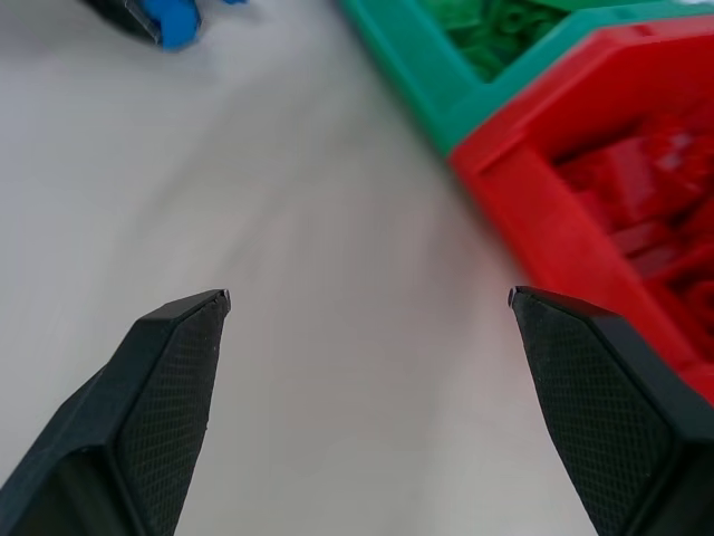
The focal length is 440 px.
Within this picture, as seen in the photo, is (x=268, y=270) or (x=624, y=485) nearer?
(x=624, y=485)

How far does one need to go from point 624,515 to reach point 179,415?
0.069 m

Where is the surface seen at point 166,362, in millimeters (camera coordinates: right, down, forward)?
(-28, 15, 67)

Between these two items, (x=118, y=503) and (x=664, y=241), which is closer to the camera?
(x=118, y=503)

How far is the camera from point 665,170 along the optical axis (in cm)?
18.1

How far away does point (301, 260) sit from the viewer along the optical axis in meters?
0.185

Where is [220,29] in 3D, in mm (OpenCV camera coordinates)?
(-73, -132, 245)

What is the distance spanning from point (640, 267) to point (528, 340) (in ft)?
0.359

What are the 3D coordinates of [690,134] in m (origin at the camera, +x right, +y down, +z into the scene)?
(0.150, -0.059, 0.194)

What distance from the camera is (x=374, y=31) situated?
0.211 m

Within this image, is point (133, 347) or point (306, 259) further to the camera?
point (306, 259)

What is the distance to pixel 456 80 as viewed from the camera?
0.184 m

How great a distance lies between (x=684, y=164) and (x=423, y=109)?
4.41 inches

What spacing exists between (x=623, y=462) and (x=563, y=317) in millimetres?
25

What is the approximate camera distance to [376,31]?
0.211m

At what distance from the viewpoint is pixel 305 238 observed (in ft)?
0.626

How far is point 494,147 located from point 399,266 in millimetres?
61

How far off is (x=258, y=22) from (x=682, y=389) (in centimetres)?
26.9

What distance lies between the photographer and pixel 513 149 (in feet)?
0.560

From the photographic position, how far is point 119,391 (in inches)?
2.37

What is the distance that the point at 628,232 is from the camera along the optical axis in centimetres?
17.9
